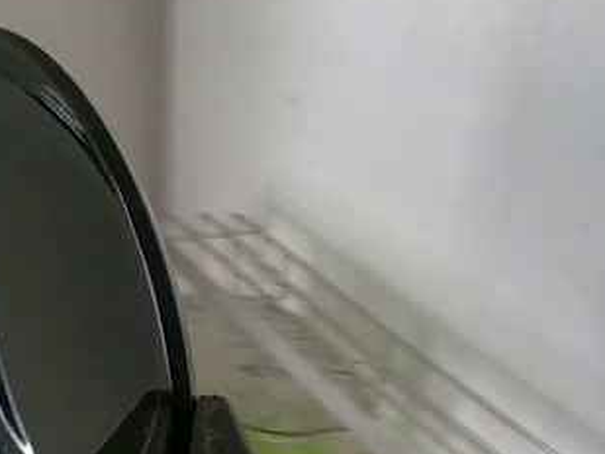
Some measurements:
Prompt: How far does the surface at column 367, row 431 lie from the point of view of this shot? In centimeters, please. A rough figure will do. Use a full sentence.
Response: The camera sees the surface at column 367, row 431 at a depth of 52 centimetres.

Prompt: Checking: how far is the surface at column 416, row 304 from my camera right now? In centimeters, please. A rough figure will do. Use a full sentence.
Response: In camera coordinates, the surface at column 416, row 304 has a depth of 46 centimetres.

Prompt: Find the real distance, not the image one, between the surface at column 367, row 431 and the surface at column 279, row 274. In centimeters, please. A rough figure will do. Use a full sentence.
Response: distance from the surface at column 367, row 431 to the surface at column 279, row 274 is roughly 13 centimetres

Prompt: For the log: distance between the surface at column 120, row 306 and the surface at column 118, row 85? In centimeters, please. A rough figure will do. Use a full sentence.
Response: The direct distance between the surface at column 120, row 306 and the surface at column 118, row 85 works out to 52 centimetres.

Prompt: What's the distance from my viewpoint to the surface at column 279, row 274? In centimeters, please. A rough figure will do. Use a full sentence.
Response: In this image, the depth of the surface at column 279, row 274 is roughly 57 centimetres.

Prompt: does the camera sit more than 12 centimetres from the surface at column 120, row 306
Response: Yes

